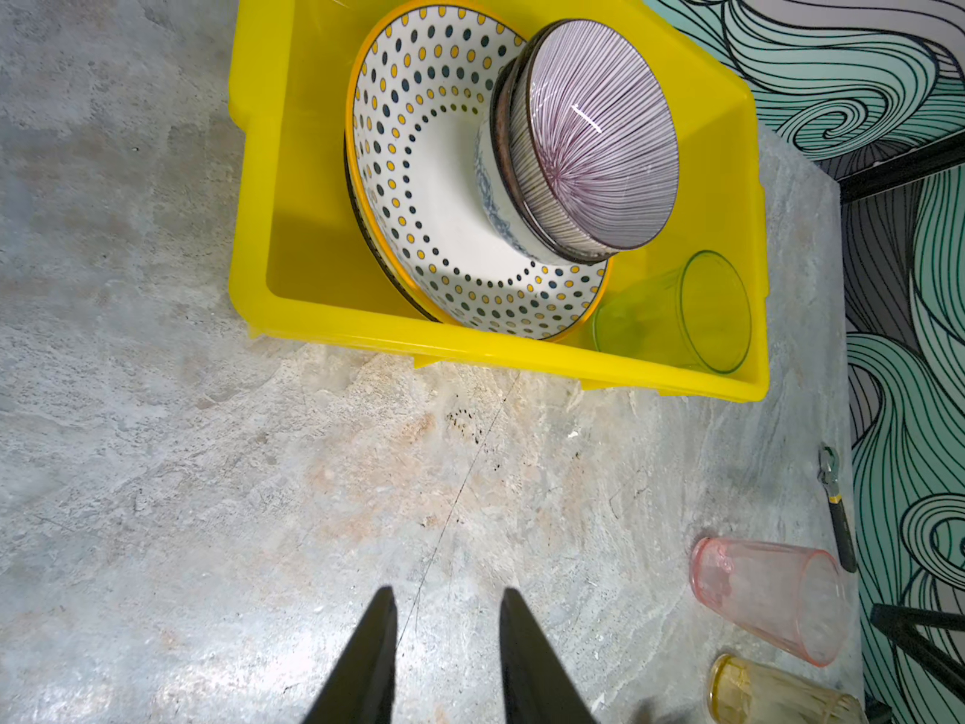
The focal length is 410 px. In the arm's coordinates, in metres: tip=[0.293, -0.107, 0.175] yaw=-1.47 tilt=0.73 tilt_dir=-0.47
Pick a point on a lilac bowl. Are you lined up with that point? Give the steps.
Lilac bowl: at (597, 137)
Where the gripper would land if lowered straight down: (316, 499)
Error right in the picture: about 0.148 m
Error up in the picture: about 0.208 m
Picture right, in the arm's axes = (cos(yaw), sin(yaw)) = (cos(-1.47), sin(-1.47)) = (0.101, -0.995)
Picture up, in the arm's axes = (-sin(yaw), cos(yaw)) = (0.995, 0.101)
Move = error right * picture right + error up * picture up = 0.148 * (0.101, -0.995) + 0.208 * (0.995, 0.101) = (0.222, -0.126) m
Target = tip + move = (0.293, -0.107) + (0.222, -0.126) = (0.515, -0.233) m
Length of the move = sqrt(0.222^2 + (-0.126)^2) = 0.255 m
Lined up (within 0.02 m)? 0.255 >= 0.02, so no
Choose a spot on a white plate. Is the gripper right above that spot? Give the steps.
White plate: at (420, 187)
Where the gripper would land if lowered straight down: (316, 499)
Error right in the picture: about 0.049 m
Error up in the picture: about 0.178 m
Picture right, in the arm's axes = (cos(yaw), sin(yaw)) = (cos(-1.47), sin(-1.47)) = (0.101, -0.995)
Picture up, in the arm's axes = (-sin(yaw), cos(yaw)) = (0.995, 0.101)
Move = error right * picture right + error up * picture up = 0.049 * (0.101, -0.995) + 0.178 * (0.995, 0.101) = (0.182, -0.031) m
Target = tip + move = (0.293, -0.107) + (0.182, -0.031) = (0.475, -0.138) m
Length of the move = sqrt(0.182^2 + (-0.031)^2) = 0.185 m
Lined up (within 0.02 m)? 0.185 >= 0.02, so no
